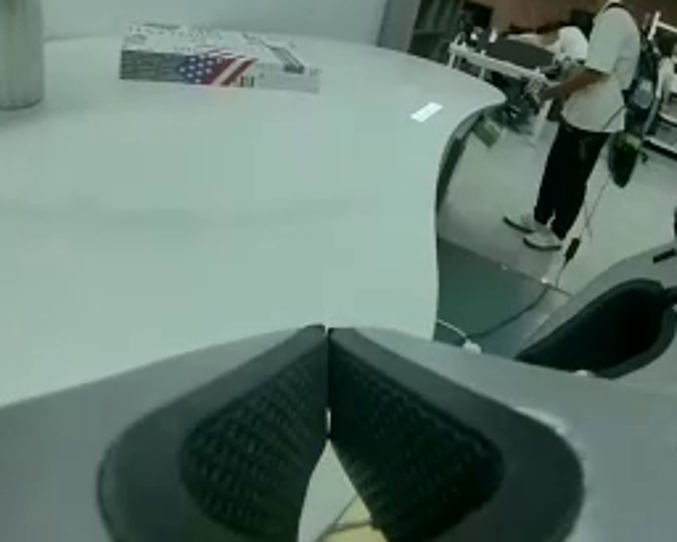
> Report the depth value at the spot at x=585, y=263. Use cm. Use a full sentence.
The distance from the camera to the spot at x=585, y=263 is 221.6 cm.
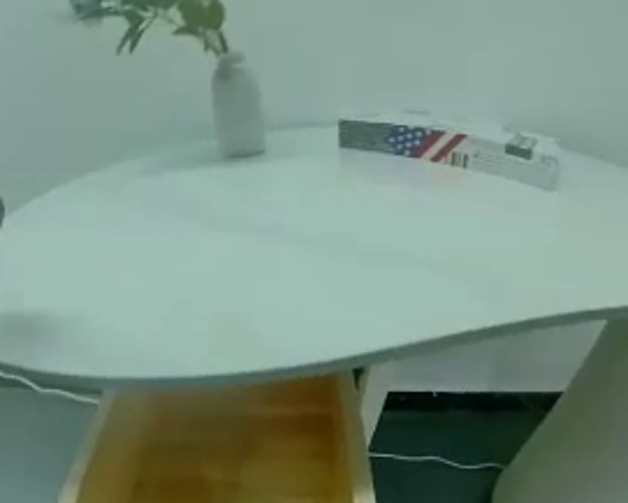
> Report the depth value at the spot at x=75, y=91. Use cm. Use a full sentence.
The distance from the camera to the spot at x=75, y=91 is 56.0 cm.
